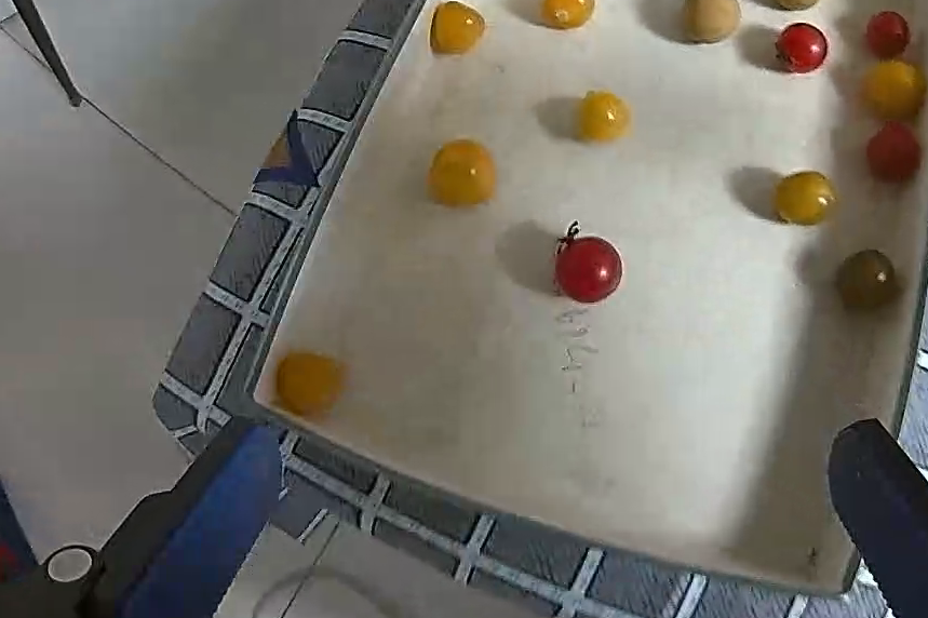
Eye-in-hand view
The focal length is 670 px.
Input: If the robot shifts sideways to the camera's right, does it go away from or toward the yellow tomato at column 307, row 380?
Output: away from
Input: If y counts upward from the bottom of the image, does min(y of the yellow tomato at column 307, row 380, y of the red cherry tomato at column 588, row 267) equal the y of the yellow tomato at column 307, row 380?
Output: yes
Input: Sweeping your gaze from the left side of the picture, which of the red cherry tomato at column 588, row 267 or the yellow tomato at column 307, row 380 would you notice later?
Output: the red cherry tomato
